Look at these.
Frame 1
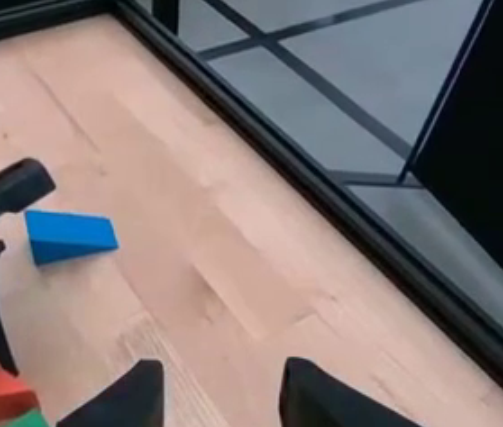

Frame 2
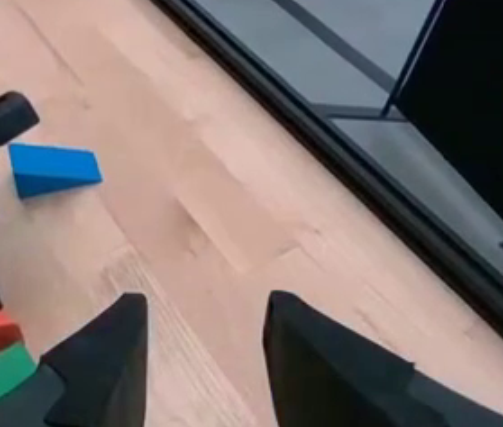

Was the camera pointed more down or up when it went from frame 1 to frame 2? down
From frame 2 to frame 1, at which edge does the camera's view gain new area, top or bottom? top
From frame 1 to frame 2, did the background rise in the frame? yes
